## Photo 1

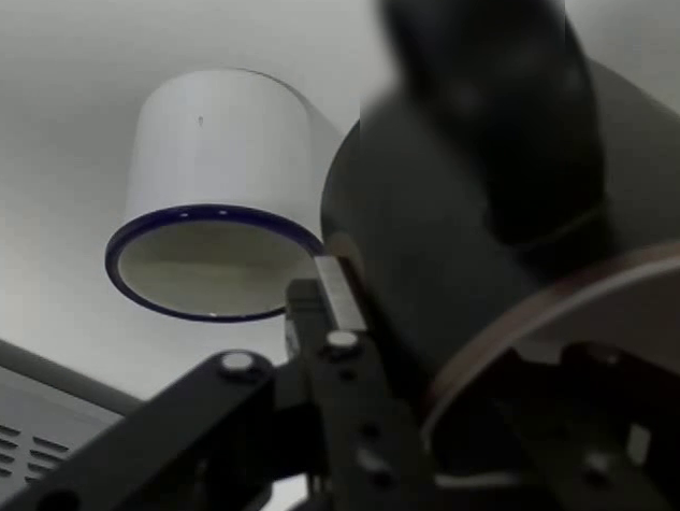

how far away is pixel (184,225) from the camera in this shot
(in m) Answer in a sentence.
From the viewpoint of this photo, pixel (184,225) is 0.272 metres away.
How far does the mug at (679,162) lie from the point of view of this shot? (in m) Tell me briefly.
The depth at the mug at (679,162) is 0.142 metres.
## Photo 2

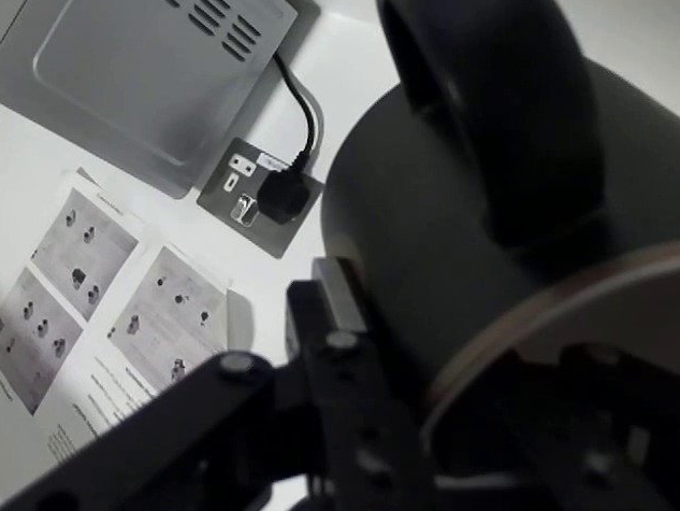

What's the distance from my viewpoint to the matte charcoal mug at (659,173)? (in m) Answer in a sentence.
The distance between the lens and the matte charcoal mug at (659,173) is 0.136 metres.
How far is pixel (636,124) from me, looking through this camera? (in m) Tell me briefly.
Measured from the camera, pixel (636,124) is 0.150 metres away.
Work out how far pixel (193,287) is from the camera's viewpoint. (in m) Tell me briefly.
Pixel (193,287) lies at roughly 0.705 metres from the camera.
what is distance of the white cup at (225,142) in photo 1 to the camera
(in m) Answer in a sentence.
The range from the camera to the white cup at (225,142) in photo 1 is 0.292 metres.
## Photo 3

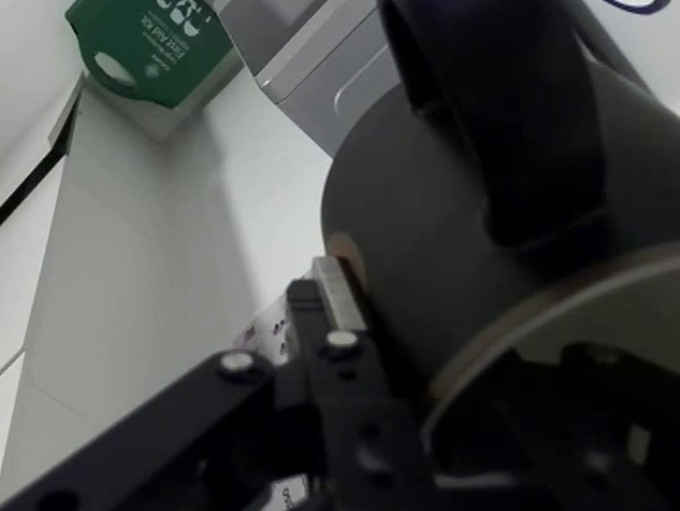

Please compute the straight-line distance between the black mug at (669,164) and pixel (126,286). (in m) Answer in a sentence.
The Euclidean distance from the black mug at (669,164) to pixel (126,286) measures 0.913 metres.
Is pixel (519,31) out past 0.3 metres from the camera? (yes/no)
no
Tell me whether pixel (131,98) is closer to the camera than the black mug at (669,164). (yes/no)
no
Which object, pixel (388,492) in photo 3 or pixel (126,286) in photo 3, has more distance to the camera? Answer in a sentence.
Between pixel (388,492) in photo 3 and pixel (126,286) in photo 3, the object deeper in the scene is pixel (126,286) in photo 3.
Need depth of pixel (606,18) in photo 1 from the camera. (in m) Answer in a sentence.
From where the picture was taken, pixel (606,18) in photo 1 is about 0.309 metres away.
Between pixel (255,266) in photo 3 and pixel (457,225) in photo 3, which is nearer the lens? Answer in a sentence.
When pixel (457,225) in photo 3 and pixel (255,266) in photo 3 are compared by distance to the camera, the closer is pixel (457,225) in photo 3.
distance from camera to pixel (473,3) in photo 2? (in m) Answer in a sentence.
Pixel (473,3) in photo 2 has a depth from the camera of 0.121 metres.
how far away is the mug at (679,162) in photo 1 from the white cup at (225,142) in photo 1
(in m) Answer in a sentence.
The straight-line distance between the white cup at (225,142) in photo 1 and the mug at (679,162) in photo 1 is 0.183 metres.
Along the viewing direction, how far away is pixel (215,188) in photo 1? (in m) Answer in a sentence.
The z-distance from the camera to pixel (215,188) in photo 1 is 0.276 metres.
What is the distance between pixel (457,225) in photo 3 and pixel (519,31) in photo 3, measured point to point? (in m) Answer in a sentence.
The estimated distance from pixel (519,31) in photo 3 to pixel (457,225) in photo 3 is 0.034 metres.
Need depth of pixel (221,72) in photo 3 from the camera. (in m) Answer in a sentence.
The camera sees pixel (221,72) in photo 3 at a depth of 1.482 metres.
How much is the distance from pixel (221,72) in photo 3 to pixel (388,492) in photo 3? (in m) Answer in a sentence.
The straight-line distance between pixel (221,72) in photo 3 and pixel (388,492) in photo 3 is 1.463 metres.
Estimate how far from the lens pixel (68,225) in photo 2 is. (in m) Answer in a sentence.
From the lens, pixel (68,225) in photo 2 is about 0.819 metres away.
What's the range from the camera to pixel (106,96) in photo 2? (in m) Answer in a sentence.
The picture puts pixel (106,96) in photo 2 at a depth of 0.604 metres.
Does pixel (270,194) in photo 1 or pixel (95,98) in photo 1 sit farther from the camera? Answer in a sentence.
Between pixel (270,194) in photo 1 and pixel (95,98) in photo 1, the greater distance from the camera belongs to pixel (95,98) in photo 1.
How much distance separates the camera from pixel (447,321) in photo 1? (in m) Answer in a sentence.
Measured from the camera, pixel (447,321) in photo 1 is 0.130 metres away.
